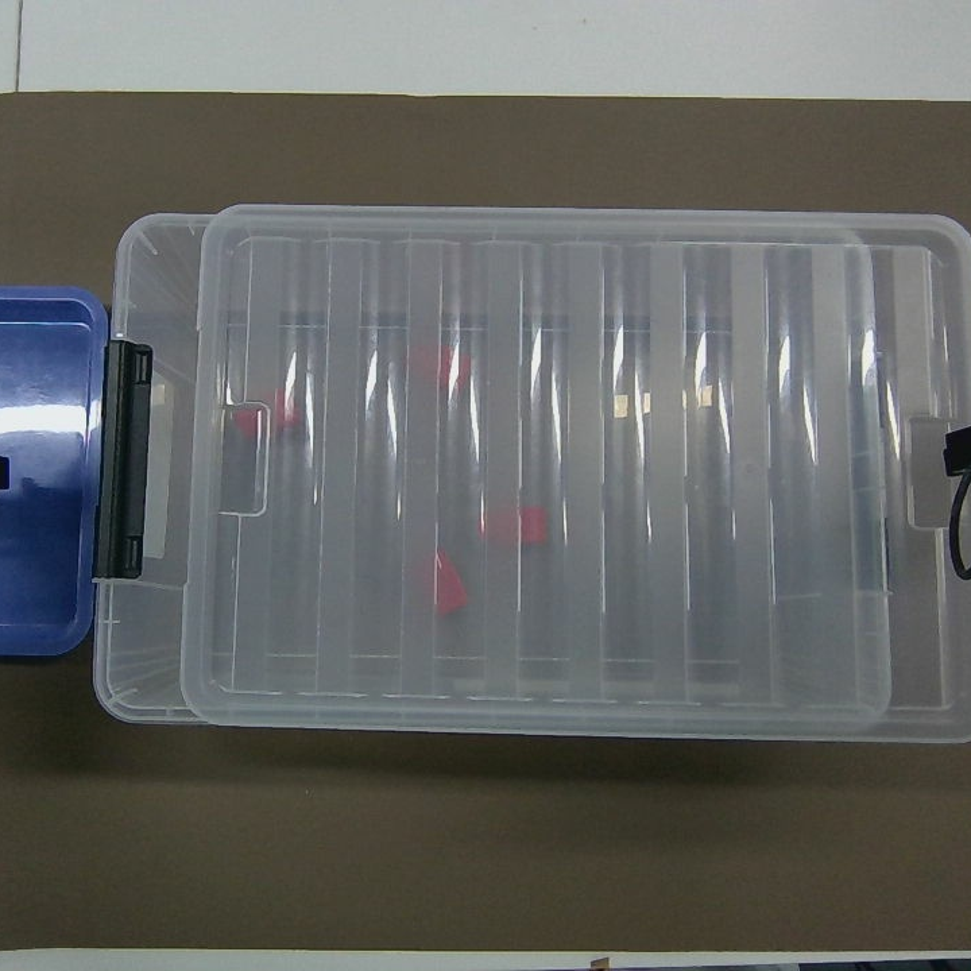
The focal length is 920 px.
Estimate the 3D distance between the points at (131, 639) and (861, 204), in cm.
79.8
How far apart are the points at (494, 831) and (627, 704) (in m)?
0.231
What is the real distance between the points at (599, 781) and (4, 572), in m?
0.569
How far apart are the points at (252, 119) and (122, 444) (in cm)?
38.6
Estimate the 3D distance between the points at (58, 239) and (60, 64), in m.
0.182
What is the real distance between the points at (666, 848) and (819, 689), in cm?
24.2
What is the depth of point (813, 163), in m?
0.887
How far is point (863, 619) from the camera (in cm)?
66.9
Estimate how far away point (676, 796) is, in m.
0.824
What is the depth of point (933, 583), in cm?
66.3
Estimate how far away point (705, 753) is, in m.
0.835
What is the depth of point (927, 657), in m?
0.659
